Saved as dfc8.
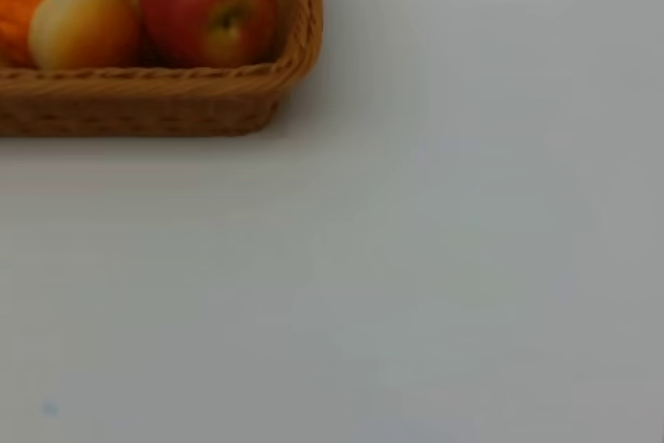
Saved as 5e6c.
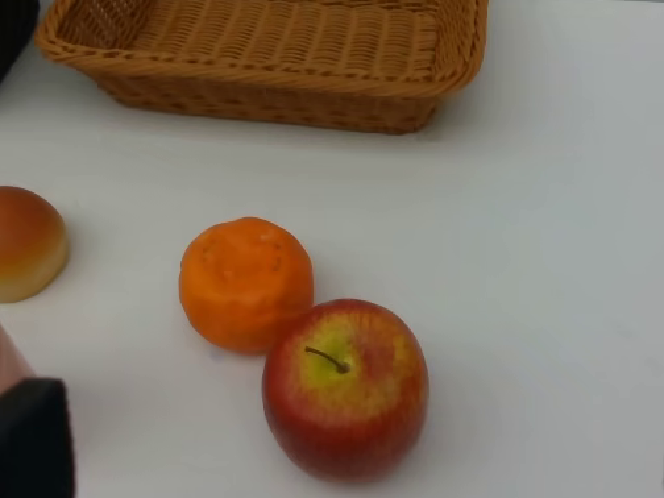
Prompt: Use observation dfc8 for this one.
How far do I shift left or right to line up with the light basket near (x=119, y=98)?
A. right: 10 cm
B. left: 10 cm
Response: B

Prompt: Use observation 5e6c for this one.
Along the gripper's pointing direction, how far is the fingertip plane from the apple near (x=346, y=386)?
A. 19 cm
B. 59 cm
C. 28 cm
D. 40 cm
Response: A

